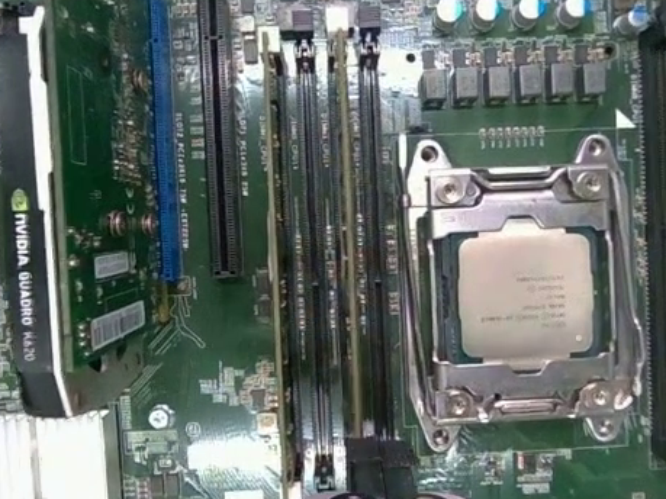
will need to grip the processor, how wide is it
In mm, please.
approx. 44 millimeters
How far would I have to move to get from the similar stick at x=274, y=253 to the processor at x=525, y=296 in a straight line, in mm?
approx. 81 millimeters
